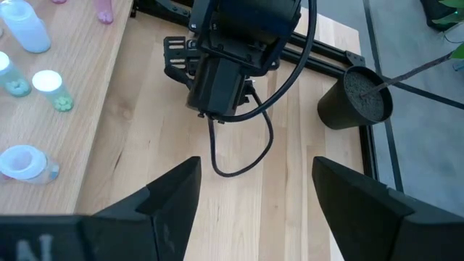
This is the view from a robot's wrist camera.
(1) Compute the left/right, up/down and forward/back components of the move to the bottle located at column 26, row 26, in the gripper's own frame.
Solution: The TCP reaches the bottle located at column 26, row 26 after a tool-frame translation of 10.4 inches left, 3.0 inches up and 8.2 inches forward.
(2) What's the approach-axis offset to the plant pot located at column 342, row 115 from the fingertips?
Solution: Close to 13.5 inches.
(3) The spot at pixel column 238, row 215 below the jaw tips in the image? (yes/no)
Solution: Yes.
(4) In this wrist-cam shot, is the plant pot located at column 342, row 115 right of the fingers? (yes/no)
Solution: yes
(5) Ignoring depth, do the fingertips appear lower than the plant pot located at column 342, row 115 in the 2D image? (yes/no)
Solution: Yes.
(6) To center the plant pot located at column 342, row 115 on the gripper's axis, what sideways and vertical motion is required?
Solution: Move the gripper 8.0 inches right and 3.1 inches down.
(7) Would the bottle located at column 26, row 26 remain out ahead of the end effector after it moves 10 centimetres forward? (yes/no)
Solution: yes
